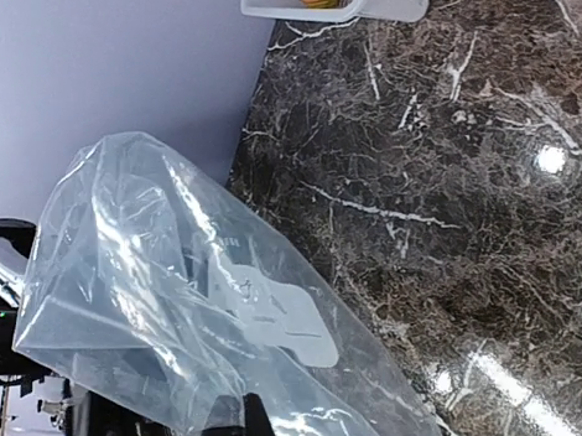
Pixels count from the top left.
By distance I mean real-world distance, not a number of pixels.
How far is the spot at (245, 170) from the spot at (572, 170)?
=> 57.5 centimetres
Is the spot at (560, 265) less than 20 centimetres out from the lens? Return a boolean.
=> false
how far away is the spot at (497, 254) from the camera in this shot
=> 30.9 centimetres
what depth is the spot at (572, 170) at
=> 25.8 centimetres
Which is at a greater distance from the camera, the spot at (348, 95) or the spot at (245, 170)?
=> the spot at (245, 170)
